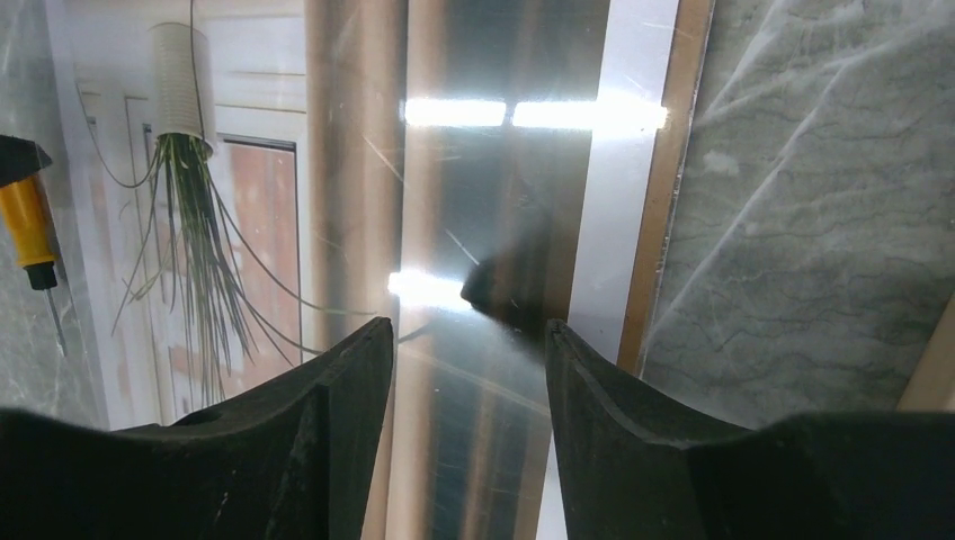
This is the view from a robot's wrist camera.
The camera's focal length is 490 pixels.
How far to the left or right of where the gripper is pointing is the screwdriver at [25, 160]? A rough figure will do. Left by 9 inches.
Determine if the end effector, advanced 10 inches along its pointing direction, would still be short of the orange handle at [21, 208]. No.
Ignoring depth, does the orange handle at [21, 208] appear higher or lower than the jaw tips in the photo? Higher.
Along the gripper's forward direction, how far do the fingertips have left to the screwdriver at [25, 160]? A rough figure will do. About 5 inches.
